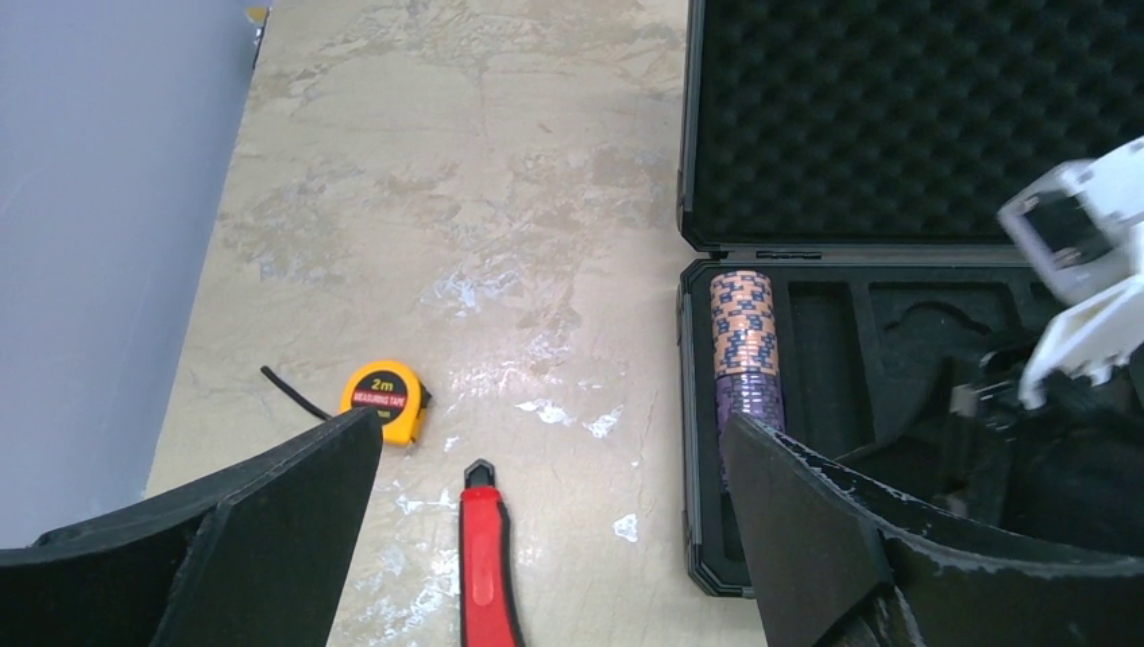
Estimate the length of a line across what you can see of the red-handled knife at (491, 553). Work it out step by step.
Physical size: about 3.0 cm
Edge pixels: (460, 555), (509, 552)
Size in the image = sqrt((509 - 460)^2 + (555 - 552)^2) = 49 px
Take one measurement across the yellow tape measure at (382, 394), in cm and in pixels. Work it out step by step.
Physical size: about 6.0 cm
Edge pixels: (354, 375), (421, 421)
Size in the image = sqrt((421 - 354)^2 + (421 - 375)^2) = 81 px
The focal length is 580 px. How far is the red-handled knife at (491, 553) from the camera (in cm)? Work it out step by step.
Depth = focal length * physical size / size in the image = 580 * 3.0 / 49 = 35.5 cm
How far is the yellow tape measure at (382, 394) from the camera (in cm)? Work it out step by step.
Depth = focal length * physical size / size in the image = 580 * 6.0 / 81 = 43.0 cm
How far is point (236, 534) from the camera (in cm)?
8.5
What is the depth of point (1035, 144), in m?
0.374
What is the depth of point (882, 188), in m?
0.390
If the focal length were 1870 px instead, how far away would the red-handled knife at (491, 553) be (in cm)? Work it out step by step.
Depth = focal length * physical size / size in the image = 1870 * 3.0 / 49 = 114.5 cm
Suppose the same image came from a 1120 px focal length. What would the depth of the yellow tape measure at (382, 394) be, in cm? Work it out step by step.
Depth = focal length * physical size / size in the image = 1120 * 6.0 / 81 = 83.0 cm
